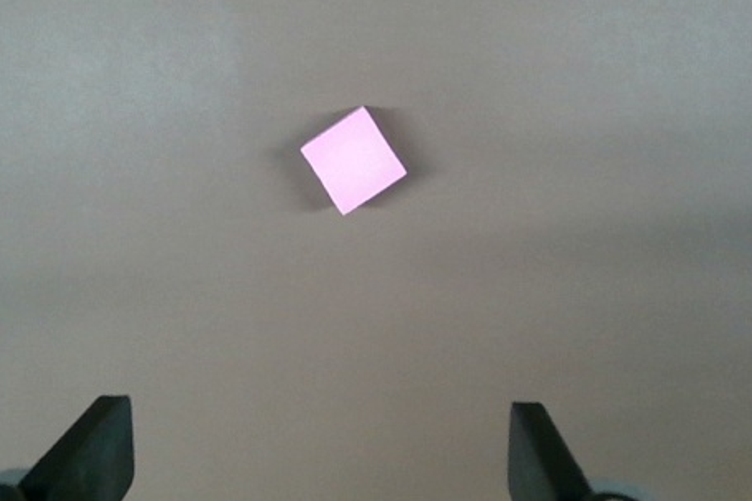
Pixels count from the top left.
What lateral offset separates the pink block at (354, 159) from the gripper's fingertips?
right: 4 millimeters
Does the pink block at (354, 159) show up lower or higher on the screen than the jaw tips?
higher
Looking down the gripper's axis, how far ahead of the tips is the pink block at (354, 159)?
337 millimeters
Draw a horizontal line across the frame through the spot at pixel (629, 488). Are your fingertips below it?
no
